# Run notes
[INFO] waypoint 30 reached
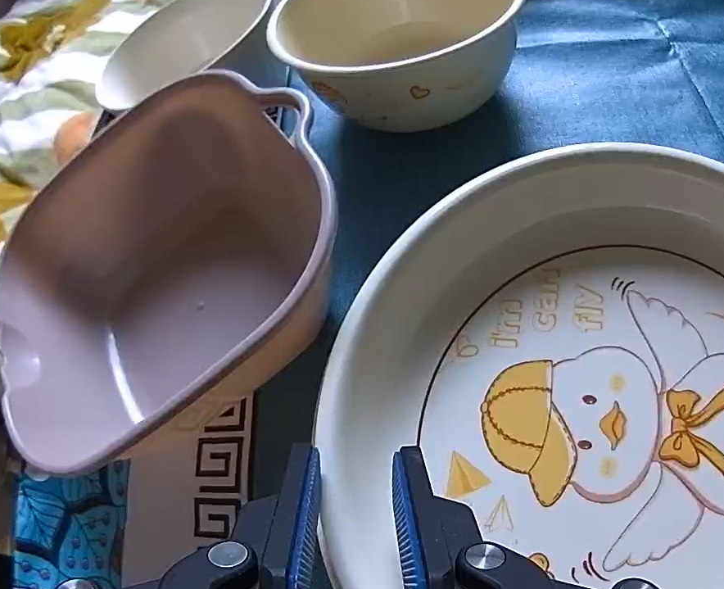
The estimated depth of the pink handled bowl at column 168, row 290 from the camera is 0.246 m.
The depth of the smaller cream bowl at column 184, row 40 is 0.300 m.
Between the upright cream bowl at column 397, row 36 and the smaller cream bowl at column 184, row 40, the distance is 0.147 m.
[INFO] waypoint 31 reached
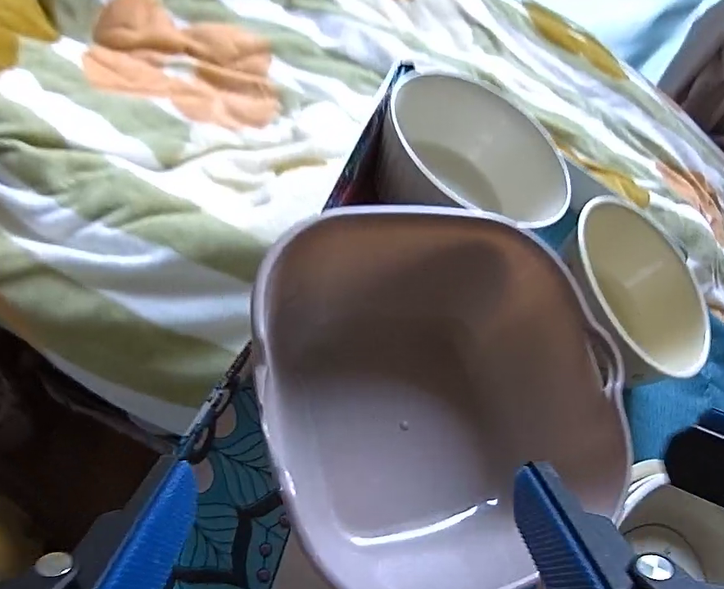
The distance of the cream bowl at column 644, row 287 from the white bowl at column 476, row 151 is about 0.152 m.
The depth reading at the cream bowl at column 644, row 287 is 0.320 m.
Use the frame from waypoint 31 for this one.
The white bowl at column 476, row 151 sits 0.323 m from the camera.
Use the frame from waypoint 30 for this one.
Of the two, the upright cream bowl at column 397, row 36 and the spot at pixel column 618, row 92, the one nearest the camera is the spot at pixel column 618, row 92.
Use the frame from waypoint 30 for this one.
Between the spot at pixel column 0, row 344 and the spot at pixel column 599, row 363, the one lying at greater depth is the spot at pixel column 0, row 344.
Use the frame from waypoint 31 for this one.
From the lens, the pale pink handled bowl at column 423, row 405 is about 0.245 m away.
